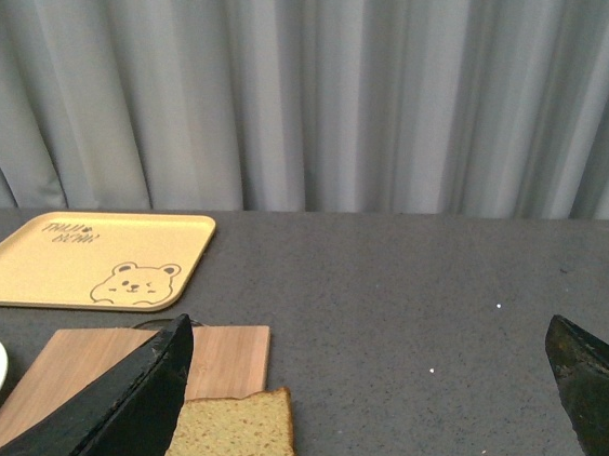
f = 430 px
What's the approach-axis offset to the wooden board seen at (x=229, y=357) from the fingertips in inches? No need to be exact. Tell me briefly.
10 inches ahead.

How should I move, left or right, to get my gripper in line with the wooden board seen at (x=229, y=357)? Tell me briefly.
Left for the wooden board seen at (x=229, y=357).

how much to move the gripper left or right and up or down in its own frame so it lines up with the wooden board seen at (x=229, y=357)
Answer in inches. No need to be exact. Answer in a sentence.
You'd move 4 inches left and 11 inches down.

